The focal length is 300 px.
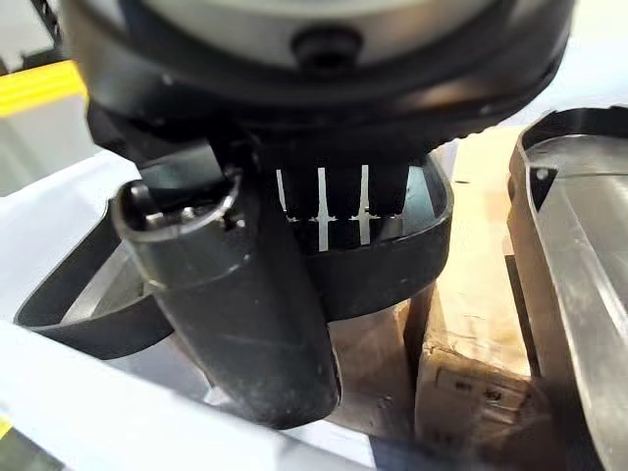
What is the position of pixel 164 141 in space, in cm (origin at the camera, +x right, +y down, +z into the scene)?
(-3.1, -2.1, 6.2)

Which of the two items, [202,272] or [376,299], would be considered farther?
[376,299]

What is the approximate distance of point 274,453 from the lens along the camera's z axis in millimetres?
90

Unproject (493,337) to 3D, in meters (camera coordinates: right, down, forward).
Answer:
(0.093, 0.048, 0.152)

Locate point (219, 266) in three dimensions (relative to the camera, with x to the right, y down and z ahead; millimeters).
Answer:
(-21, 5, 66)

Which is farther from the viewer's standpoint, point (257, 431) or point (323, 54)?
point (257, 431)

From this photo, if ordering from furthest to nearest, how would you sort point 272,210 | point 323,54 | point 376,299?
point 376,299 > point 272,210 > point 323,54

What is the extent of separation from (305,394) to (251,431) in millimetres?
20

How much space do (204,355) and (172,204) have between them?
0.042 m

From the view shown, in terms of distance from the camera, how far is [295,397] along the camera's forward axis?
3.91 inches

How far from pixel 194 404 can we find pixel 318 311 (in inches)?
2.34

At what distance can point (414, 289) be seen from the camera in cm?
10.4

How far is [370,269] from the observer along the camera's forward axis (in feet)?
0.316

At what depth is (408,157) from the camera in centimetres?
7.4

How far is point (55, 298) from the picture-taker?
0.170 m

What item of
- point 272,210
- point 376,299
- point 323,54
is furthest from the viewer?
point 376,299

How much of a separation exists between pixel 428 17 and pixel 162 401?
13.7cm

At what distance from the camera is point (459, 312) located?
165mm

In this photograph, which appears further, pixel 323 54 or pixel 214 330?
pixel 214 330

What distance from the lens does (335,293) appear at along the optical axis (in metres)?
0.100

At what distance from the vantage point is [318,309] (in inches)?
3.70

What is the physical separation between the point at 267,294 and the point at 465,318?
0.434 feet
